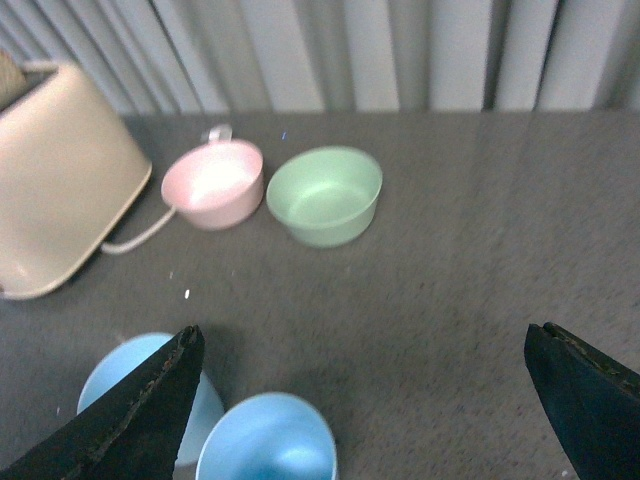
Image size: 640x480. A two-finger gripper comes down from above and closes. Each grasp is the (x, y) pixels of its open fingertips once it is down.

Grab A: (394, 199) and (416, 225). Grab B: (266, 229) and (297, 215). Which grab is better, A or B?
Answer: B

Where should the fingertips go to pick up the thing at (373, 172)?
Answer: [[331, 203], [391, 191]]

